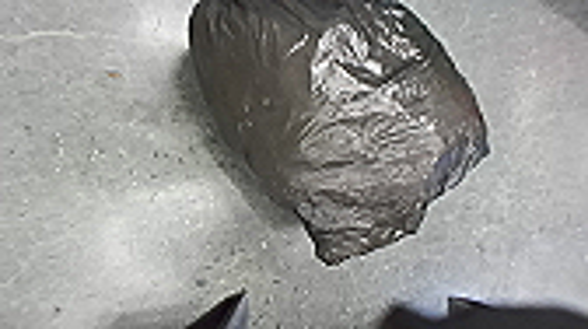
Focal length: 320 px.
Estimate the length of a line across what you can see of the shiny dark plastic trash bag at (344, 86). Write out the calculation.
Physical size ≈ 23.5 cm
Endpoints: (249, 162), (422, 25)
Size in pixels = √((422 − 249)² + (162 − 25)²) = 221 px
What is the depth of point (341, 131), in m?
0.304
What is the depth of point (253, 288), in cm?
48.6
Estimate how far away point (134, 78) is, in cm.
41.3
